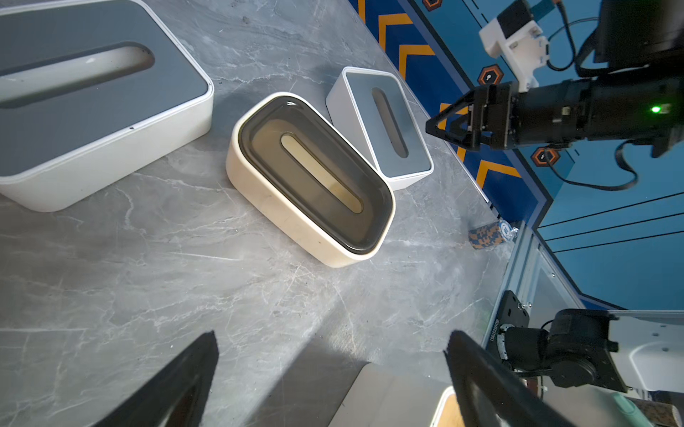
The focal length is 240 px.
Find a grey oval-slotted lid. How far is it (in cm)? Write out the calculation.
Pixel: (286, 117)
Opposite edges: (257, 112), (382, 233)
Size in the image = sqrt((382 - 257)^2 + (233 - 112)^2) = 174 px
Actual size ≈ 18.9 cm
Distance = focal length * actual size / size in the image = 240 * 18.9 / 174 = 26.1 cm
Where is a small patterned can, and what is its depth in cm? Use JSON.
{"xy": [495, 233], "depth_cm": 43.4}
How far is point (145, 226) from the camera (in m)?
0.236
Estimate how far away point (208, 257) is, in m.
0.253
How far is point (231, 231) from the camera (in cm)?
27.2
